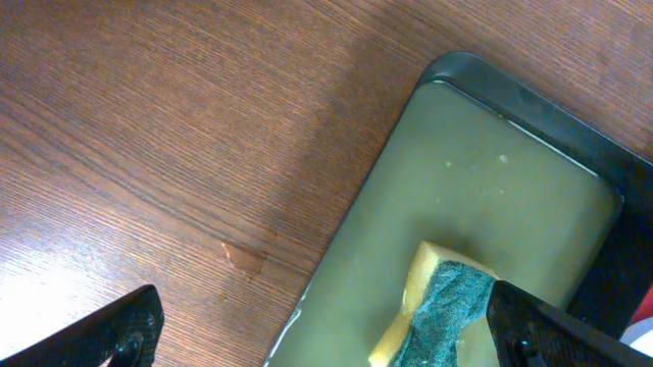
If the robot turned its wrist camera as little as possible so that the sponge seen at [450, 281] ended up dead centre, would it turn right or left?

Right

Which direction, left or right, do you sweep the sponge seen at [450, 281] to get it closer to the gripper, as the camera sees it?

Left

If the shallow pale liquid seen at [472, 189] were reflected across the gripper in the camera view, which side of the gripper would it end up on, right or left?

Left

